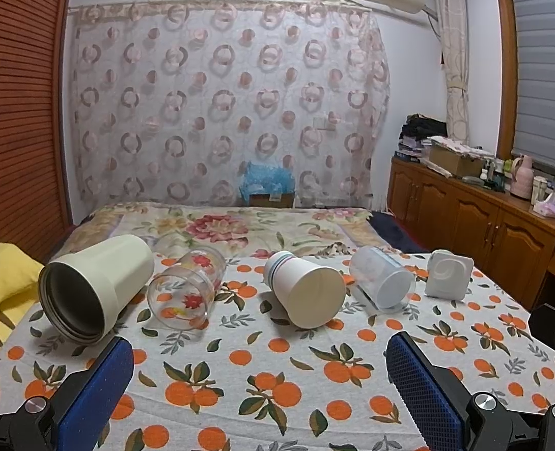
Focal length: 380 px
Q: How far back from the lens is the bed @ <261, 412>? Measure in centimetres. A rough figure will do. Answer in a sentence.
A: From where the picture was taken, the bed @ <261, 412> is about 26 cm away.
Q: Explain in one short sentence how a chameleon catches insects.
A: A chameleon catches insects by shooting out its long, sticky tongue.
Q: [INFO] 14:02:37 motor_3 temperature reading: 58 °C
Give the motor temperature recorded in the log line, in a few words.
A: 58 °C
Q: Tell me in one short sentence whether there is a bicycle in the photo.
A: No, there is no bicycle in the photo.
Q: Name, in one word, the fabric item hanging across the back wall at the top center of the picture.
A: Curtain
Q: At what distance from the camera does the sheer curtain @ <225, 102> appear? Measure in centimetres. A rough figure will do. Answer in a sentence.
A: Along the camera's viewing axis, the sheer curtain @ <225, 102> is 211 cm out.
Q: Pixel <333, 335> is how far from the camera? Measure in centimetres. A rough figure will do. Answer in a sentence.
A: Seen from the camera, pixel <333, 335> lies at a depth of 36 cm.
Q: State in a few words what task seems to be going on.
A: Picking up or arranging cups
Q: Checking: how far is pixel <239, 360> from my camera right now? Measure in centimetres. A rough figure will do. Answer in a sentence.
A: The camera depth at pixel <239, 360> is 32 cm.
